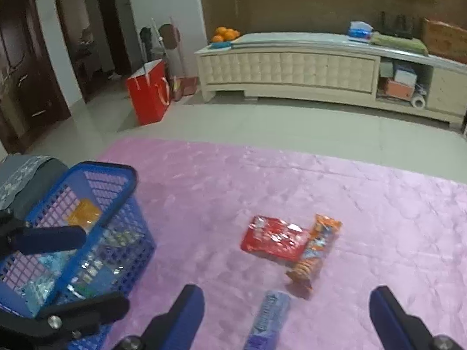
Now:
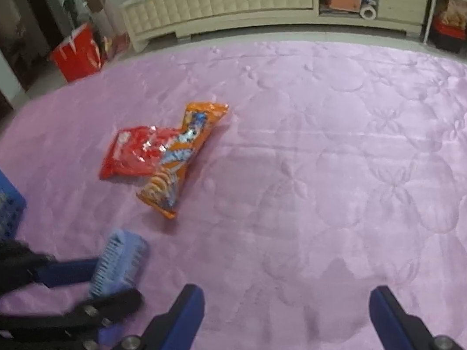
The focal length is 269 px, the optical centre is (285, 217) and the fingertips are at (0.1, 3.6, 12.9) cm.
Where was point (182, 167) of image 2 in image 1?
[318, 261]
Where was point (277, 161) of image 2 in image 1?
[368, 264]
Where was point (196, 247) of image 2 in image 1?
[323, 310]
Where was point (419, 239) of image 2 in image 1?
[438, 317]
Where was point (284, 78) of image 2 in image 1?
[371, 202]
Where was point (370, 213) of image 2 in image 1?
[416, 301]
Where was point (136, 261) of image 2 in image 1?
[285, 312]
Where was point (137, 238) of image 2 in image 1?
[287, 298]
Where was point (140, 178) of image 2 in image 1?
[279, 258]
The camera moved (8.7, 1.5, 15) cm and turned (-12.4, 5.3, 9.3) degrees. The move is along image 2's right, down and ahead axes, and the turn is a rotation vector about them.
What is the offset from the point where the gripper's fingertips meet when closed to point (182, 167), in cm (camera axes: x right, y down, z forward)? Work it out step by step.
Match in image 1: (318, 261)
Lens distortion: small
Without the rotation = (318, 261) rotated by (12.4, -5.3, -9.3) degrees = (295, 199)
Disparity in x = 295 - 182 = 113 px
Pixels from centre = 295 - 285 = 10 px
Depth = (focal length · move right - pixels from centre · move ahead) / disparity = (269 · 8.7 - 10 · 15) / 113 = (2340.3 - 150) / 113 = 2190.3 / 113 = 19.4 cm
Right of the camera ≈ -8.0 cm
Down from the camera ≈ -3.9 cm
Offset = (right, down, depth) - fingertips = (-8.0, -3.9, 19.4) - (0.1, 3.6, 12.9) = (-8.1, -7.5, 6.5) cm
Between the fingers? no
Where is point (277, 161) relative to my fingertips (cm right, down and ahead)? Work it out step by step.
Match in image 1: (368, 264)
Lens distortion: too large to triangulate
Estimated depth ≈ 20.1 cm
Right of the camera = (x - centre x) · depth / focal length = (277 - 285) · 20.1 / 269 = -0.6 cm
Down from the camera = (y - centre y) · depth / focal length = (161 - 217) · 20.1 / 269 = -4.2 cm
Offset = (right, down, depth) - fingertips = (-0.6, -4.2, 20.1) - (0.1, 3.6, 12.9) = (-0.7, -7.8, 7.2) cm
Between the fingers? no
